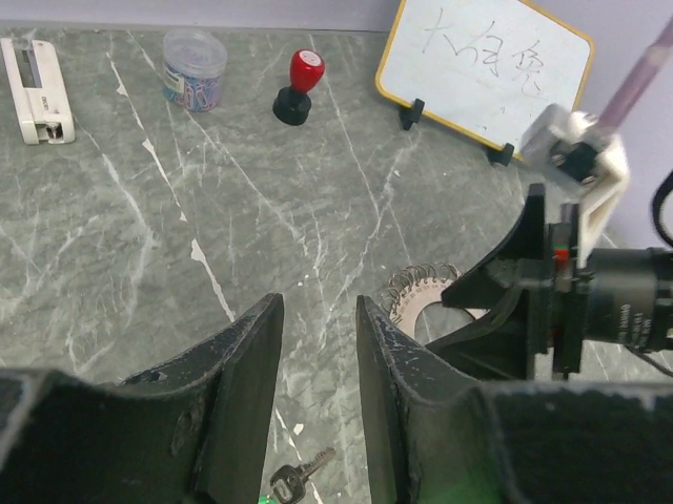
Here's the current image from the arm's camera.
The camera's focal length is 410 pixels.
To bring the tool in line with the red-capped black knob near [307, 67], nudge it left.
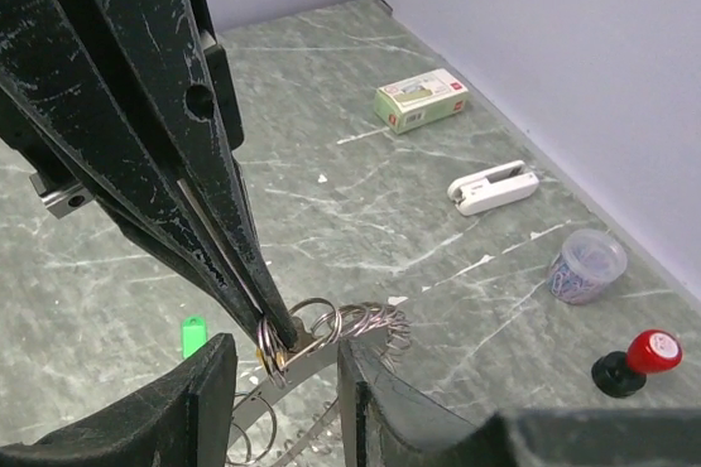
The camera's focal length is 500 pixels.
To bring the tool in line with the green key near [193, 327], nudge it left.
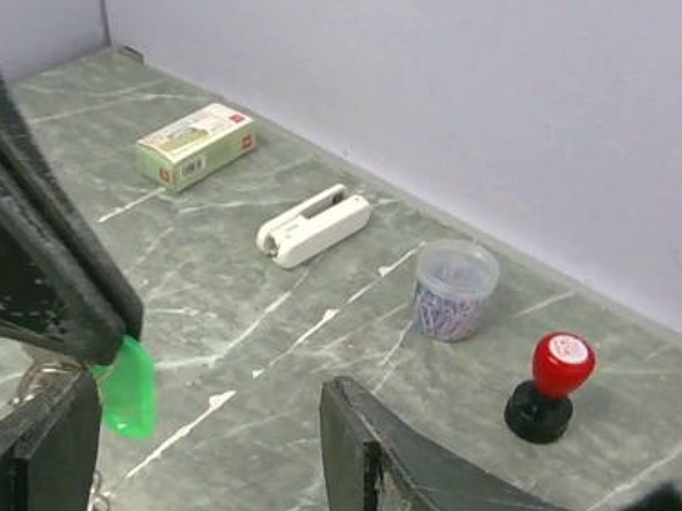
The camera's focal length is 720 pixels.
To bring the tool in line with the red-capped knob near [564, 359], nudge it right.
